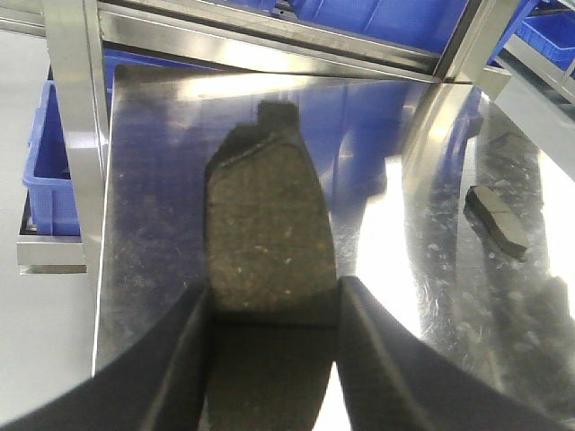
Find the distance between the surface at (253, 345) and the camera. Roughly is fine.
Maybe 11cm.
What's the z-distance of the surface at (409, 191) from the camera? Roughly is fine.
It's about 54cm away.
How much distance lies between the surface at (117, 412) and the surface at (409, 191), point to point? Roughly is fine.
Just about 51cm.
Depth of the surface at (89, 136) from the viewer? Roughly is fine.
It's roughly 69cm from the lens.
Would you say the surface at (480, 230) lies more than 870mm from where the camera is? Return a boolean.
false
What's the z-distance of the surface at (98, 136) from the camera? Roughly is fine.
69cm.
